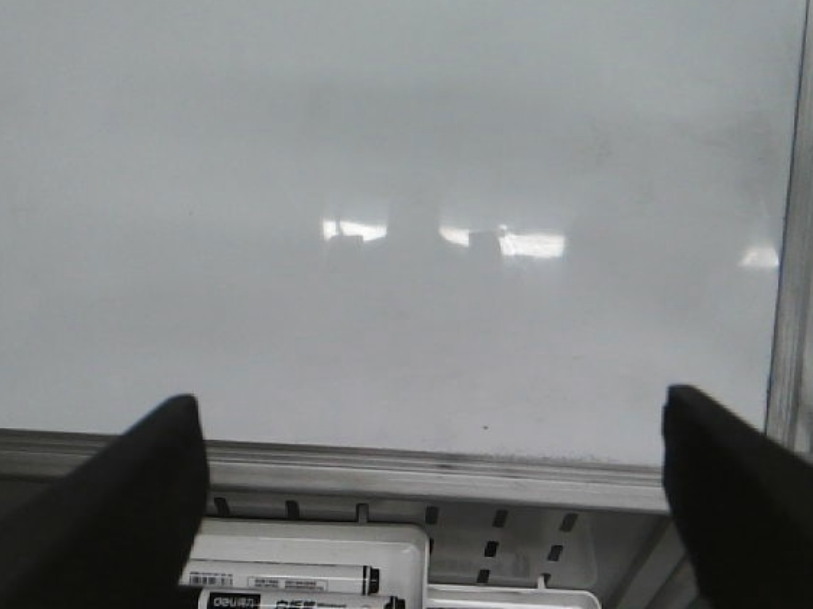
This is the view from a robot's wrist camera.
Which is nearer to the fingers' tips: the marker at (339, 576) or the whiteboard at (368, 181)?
the whiteboard

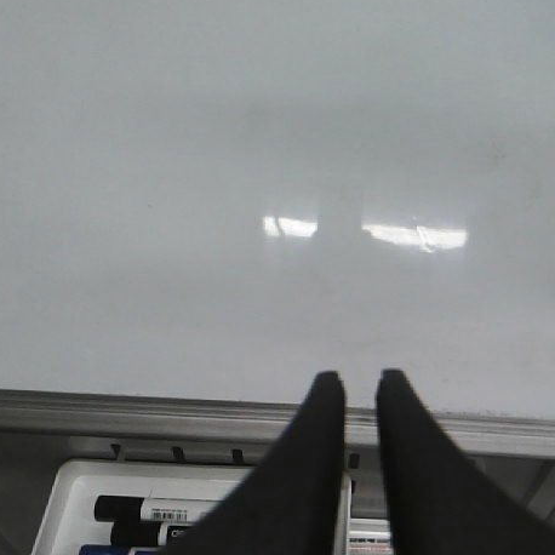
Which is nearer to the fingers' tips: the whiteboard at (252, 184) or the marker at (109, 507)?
the whiteboard

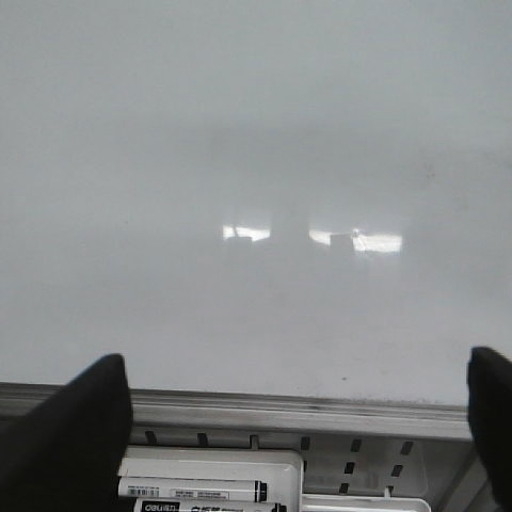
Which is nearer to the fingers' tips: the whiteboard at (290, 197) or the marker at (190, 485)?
the whiteboard

